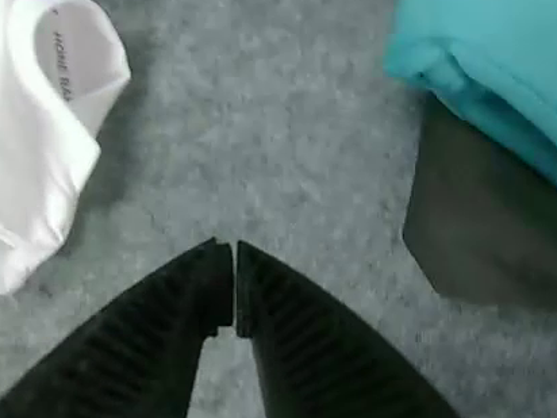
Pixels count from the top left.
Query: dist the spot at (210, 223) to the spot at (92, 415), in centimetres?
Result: 14.1
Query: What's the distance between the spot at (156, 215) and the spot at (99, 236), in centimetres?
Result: 2.2
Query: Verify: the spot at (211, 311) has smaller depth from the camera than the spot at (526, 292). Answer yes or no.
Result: yes
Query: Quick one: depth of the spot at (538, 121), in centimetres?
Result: 16.1
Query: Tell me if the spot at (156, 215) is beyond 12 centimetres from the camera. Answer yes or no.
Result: yes
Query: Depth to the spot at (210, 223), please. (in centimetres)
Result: 22.5
